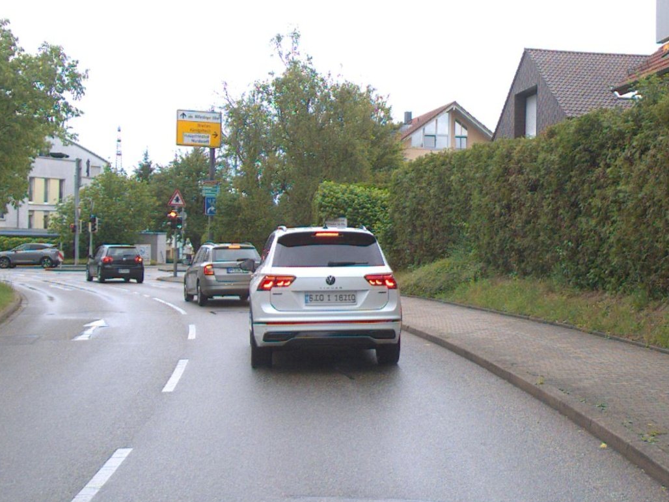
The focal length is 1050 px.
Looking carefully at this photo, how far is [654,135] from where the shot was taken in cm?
1480

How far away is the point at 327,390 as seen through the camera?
11129 mm

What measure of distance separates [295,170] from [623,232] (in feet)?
96.0

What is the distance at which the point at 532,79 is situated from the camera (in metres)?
49.6

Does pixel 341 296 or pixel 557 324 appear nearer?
pixel 341 296

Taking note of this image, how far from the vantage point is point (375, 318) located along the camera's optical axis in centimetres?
1195

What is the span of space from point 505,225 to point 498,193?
69cm

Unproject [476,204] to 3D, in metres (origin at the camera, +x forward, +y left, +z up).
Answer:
(23.71, -3.23, 1.01)

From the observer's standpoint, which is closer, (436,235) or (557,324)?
(557,324)

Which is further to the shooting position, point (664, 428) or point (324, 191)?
point (324, 191)

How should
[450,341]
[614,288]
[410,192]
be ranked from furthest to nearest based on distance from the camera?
[410,192], [614,288], [450,341]

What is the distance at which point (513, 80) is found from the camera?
173ft

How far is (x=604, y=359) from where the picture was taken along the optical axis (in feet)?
39.2

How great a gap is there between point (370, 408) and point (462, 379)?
2.12 m

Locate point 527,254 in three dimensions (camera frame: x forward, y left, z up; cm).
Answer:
(2117, -393, -6)

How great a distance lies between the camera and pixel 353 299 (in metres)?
12.0

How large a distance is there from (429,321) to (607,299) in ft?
10.9

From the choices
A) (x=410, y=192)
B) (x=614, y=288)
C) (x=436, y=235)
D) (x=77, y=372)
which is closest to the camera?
(x=77, y=372)

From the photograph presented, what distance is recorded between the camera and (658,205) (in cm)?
1406

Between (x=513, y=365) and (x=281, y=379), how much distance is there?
261 cm

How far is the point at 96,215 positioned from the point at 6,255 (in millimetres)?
7233

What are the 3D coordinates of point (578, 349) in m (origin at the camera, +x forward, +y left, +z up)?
(13.22, -3.11, -1.20)

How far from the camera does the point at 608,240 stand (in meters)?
16.5
